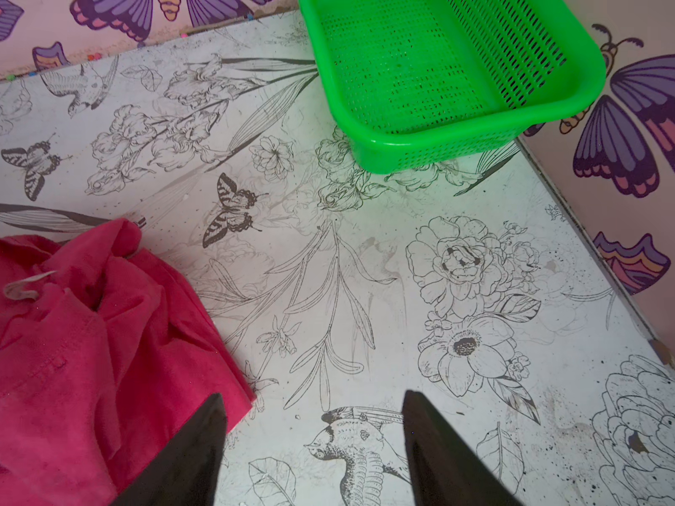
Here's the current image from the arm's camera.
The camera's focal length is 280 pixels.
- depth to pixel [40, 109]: 359 mm.
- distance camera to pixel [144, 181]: 331 mm.
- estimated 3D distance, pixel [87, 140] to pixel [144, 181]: 106 mm.
